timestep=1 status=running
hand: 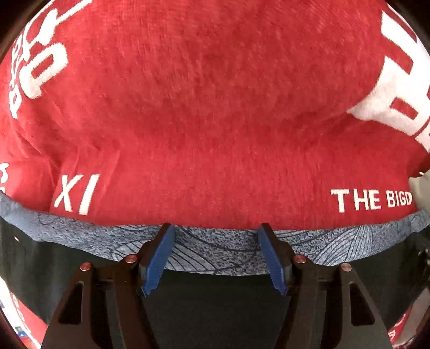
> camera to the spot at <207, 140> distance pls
In camera coordinates, the spot at <207, 140> has a depth of 15.2 centimeters.
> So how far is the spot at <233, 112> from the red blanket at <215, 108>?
Measured in 3D, the distance from the spot at <233, 112> to the red blanket at <215, 108> is 1.4 centimeters.
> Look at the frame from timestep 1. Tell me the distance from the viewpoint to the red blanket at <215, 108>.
The depth of the red blanket at <215, 108> is 11.5 centimeters.
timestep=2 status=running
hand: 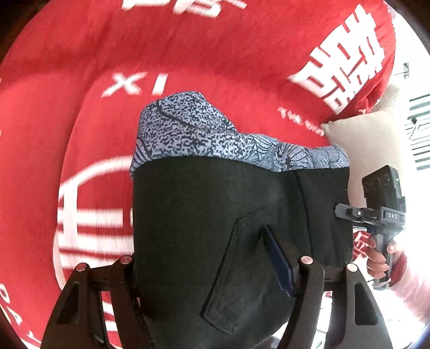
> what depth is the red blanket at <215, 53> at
In camera coordinates, the red blanket at <215, 53> has a depth of 21.4 centimeters.
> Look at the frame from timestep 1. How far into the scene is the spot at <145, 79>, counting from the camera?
The depth of the spot at <145, 79> is 8.6 centimeters.
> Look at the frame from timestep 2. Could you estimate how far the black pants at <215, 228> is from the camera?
The black pants at <215, 228> appears at a camera distance of 9.5 centimeters.
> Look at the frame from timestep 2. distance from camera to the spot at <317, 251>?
The camera sees the spot at <317, 251> at a depth of 14.6 centimeters.
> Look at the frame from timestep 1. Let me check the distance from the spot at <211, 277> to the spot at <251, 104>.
The estimated distance from the spot at <251, 104> to the spot at <211, 277> is 13.5 centimeters.
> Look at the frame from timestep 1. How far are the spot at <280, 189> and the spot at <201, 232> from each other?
Measured in 3D, the distance from the spot at <280, 189> to the spot at <201, 232> is 8.4 centimeters.
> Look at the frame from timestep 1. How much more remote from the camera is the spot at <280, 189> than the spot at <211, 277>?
Depth-wise, the spot at <280, 189> exceeds the spot at <211, 277> by 3.9 centimeters.
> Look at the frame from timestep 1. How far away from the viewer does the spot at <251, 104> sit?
The camera is separated from the spot at <251, 104> by 11.2 centimeters.
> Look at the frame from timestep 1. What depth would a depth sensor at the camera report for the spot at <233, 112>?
Measured from the camera, the spot at <233, 112> is 11.9 centimeters away.
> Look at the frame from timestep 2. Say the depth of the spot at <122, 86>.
The camera sees the spot at <122, 86> at a depth of 19.1 centimeters.
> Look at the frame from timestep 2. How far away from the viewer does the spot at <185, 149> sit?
The spot at <185, 149> appears at a camera distance of 9.6 centimeters.
